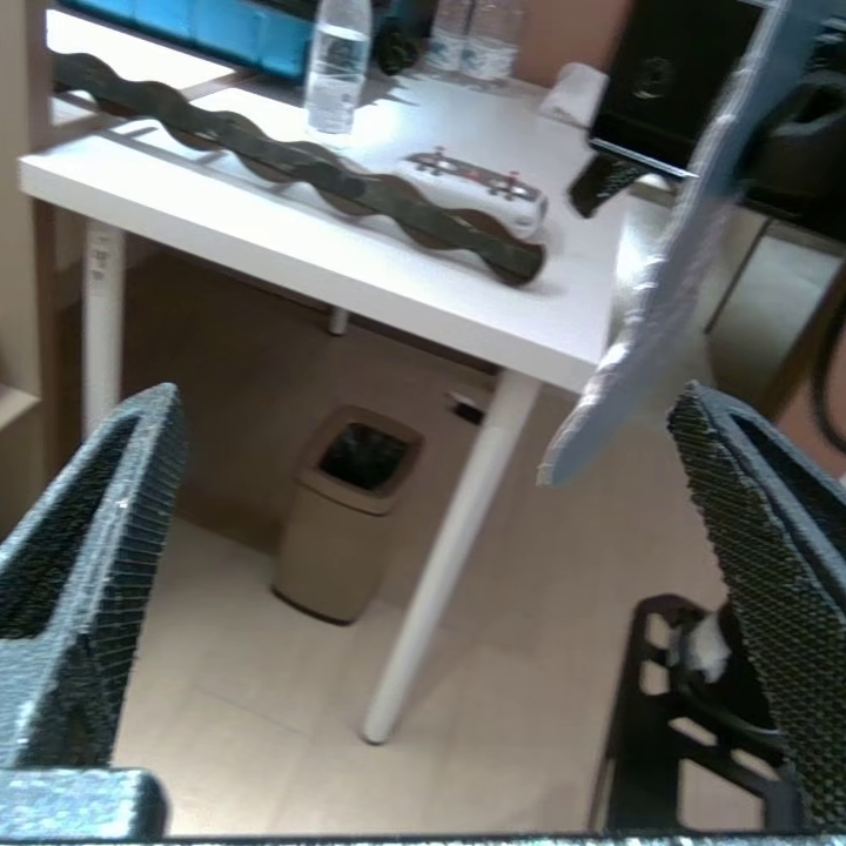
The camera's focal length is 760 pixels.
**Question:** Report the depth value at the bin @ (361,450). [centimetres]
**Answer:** 118.9 cm.

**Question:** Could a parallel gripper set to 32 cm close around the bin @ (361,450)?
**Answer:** Yes.

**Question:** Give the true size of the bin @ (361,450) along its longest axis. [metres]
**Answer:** 0.346 m.

